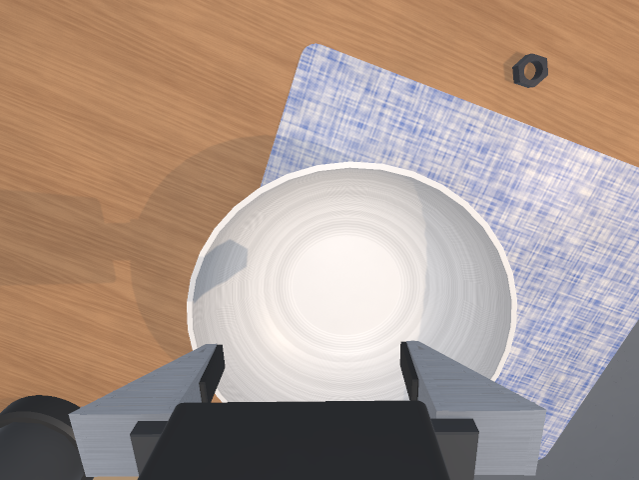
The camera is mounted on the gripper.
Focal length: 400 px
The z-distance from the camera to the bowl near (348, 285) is 27.4 centimeters.
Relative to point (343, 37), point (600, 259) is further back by 3.7 centimeters.
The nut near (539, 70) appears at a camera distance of 23.1 centimeters.
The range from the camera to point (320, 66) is 23.7 centimeters.
